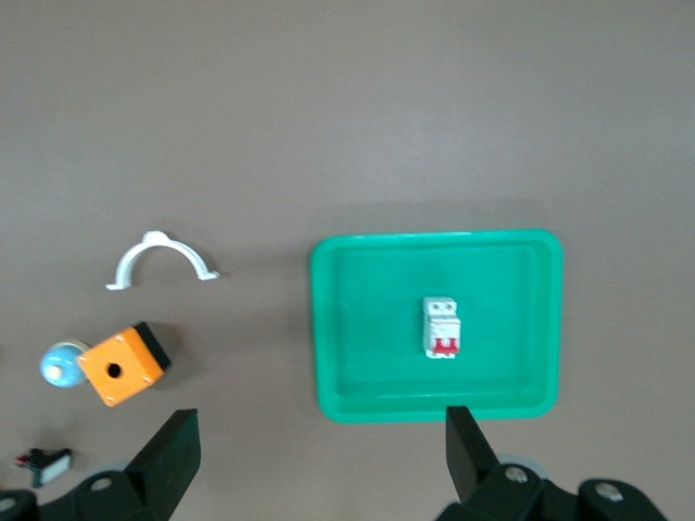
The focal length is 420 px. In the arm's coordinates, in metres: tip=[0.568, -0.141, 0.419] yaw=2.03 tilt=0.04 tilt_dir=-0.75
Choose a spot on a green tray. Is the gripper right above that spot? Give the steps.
Green tray: pixel (373, 281)
Where the gripper would land: (350, 265)
Offset right in the image ≈ 0.031 m
Offset up in the image ≈ -0.023 m
Image right, in the arm's axes = (cos(yaw), sin(yaw)) = (cos(2.03), sin(2.03)) = (-0.443, 0.896)
Image up, in the arm's axes = (-sin(yaw), cos(yaw)) = (-0.896, -0.443)
Move = offset right * image right + offset up * image up = 0.031 * (-0.443, 0.896) + (-0.023) * (-0.896, -0.443) = (0.007, 0.038) m
New position = tip + move = (0.568, -0.141) + (0.007, 0.038) = (0.575, -0.103) m
Distance to move = sqrt(0.007^2 + 0.038^2) = 0.039 m
Lined up (within 0.02 m)? 0.039 >= 0.02, so no
